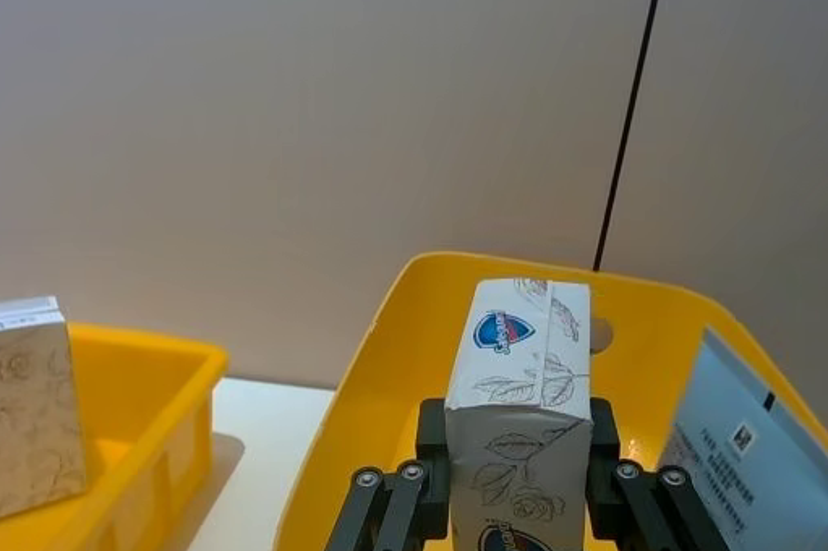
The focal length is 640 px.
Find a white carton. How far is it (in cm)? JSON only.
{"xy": [519, 381], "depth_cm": 15.6}
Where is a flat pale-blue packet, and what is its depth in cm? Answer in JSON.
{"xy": [759, 467], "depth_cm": 15.9}
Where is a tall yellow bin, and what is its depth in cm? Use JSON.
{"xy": [358, 402], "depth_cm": 28.3}
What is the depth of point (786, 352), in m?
0.461
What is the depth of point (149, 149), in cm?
40.0
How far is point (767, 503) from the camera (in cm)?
15.6
